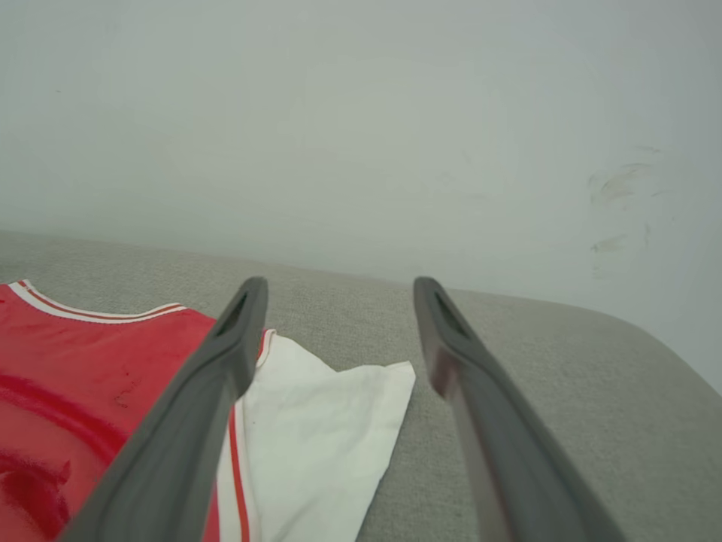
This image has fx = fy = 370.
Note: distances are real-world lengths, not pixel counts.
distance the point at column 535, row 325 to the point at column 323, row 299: 22 cm
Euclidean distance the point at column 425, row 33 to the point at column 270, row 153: 26 cm
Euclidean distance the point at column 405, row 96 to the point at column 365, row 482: 47 cm
